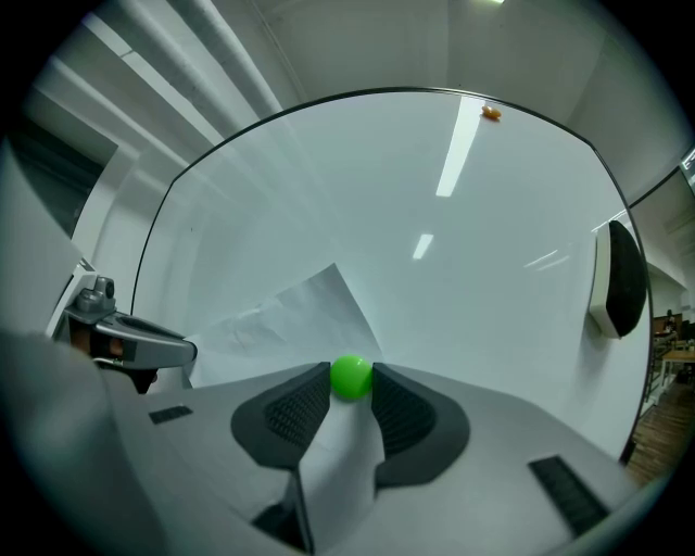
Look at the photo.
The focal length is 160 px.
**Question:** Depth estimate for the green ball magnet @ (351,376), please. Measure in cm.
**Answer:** 10.3 centimeters

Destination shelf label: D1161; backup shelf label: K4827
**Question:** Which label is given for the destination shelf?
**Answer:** D1161

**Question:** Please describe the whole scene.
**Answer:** A gripper with dark, textured fingertips is in front of a large, glossy whiteboard, with a round green object between its fingertips and a sheet of paper nearby. A black and white object is on the right side of the board, and a small orange item is near the top. Part of a room with a wooden floor shows at the far right.

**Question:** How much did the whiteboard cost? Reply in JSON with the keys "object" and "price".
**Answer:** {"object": "whiteboard", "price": "can't tell from the photo"}

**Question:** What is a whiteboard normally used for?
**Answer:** Writing and drawing with erasable markers

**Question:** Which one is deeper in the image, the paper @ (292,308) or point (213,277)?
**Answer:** Point (213,277)

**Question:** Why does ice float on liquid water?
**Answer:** Ice floats because it is less dense than liquid water.

